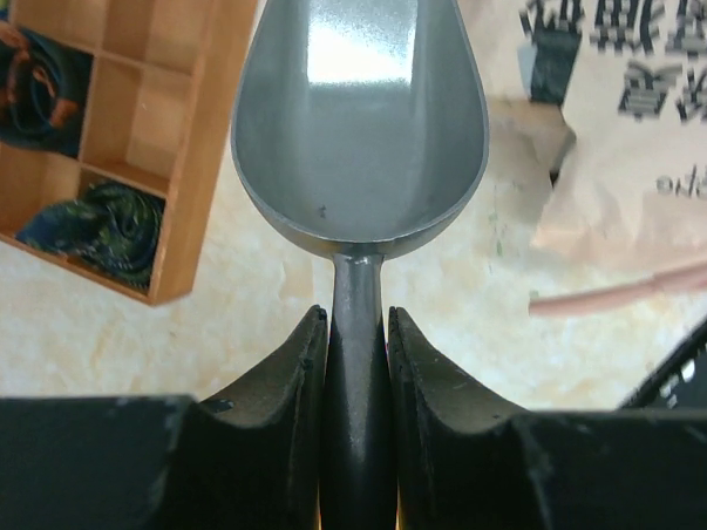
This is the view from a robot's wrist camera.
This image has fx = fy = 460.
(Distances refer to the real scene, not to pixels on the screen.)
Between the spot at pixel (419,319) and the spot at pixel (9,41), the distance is 14 inches.
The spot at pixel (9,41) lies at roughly 13 inches from the camera.
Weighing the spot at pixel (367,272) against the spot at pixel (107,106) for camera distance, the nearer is the spot at pixel (367,272).
